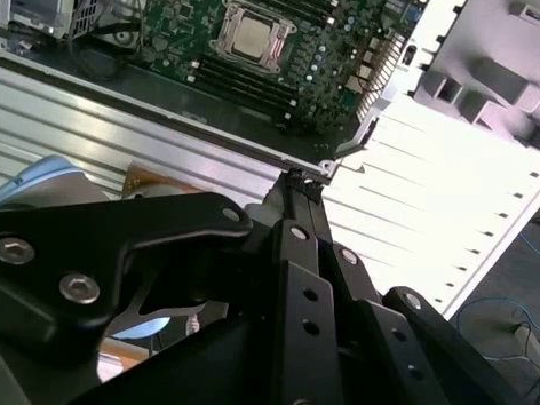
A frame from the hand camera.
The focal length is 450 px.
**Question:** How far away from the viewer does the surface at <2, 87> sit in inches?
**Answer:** 26.6

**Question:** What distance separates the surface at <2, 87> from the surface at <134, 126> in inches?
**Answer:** 7.9

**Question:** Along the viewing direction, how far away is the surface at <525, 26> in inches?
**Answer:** 24.2

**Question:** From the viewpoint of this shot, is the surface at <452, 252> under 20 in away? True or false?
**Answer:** false

